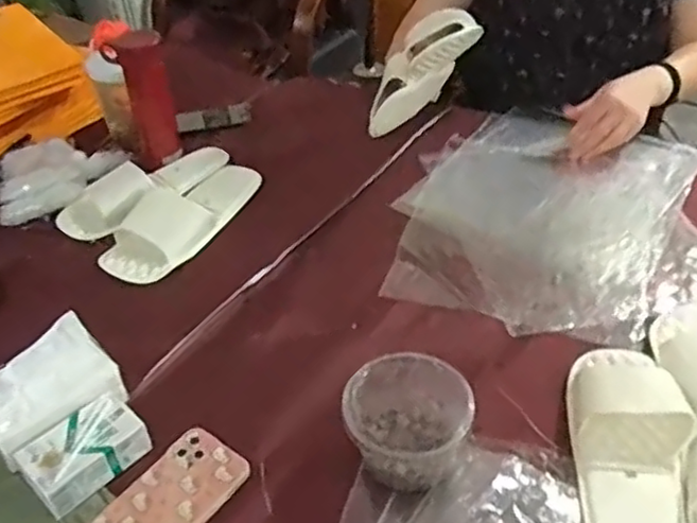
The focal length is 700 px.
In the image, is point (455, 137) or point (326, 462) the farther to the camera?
point (455, 137)

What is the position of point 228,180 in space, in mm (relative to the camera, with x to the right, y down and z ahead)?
(-173, -116, 999)

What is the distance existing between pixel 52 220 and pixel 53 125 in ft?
0.77

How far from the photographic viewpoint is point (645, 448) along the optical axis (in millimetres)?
644

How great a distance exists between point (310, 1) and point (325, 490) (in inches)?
55.02

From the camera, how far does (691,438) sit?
0.63m

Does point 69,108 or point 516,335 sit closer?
point 516,335

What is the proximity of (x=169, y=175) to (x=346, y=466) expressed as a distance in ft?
1.84

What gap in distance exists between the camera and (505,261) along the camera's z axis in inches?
32.77

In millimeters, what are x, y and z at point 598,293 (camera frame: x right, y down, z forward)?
(283, 36, 806)

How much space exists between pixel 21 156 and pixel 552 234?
75.4 cm

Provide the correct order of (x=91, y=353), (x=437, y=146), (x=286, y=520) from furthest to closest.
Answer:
(x=437, y=146) → (x=91, y=353) → (x=286, y=520)

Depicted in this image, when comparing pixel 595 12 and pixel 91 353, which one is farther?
pixel 595 12

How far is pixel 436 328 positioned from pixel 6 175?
2.159ft

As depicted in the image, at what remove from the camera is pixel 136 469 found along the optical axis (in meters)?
0.66

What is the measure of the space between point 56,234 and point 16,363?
34.0cm

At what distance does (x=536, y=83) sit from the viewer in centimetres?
117.9

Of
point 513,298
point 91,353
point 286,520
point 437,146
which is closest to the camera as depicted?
point 286,520

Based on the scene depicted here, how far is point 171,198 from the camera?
91.4cm

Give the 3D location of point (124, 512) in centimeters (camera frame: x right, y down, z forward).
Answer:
(-20.1, 22.6, 62.1)

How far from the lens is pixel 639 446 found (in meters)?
0.65

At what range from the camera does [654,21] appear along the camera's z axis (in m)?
1.10

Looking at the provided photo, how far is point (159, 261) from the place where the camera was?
0.88m
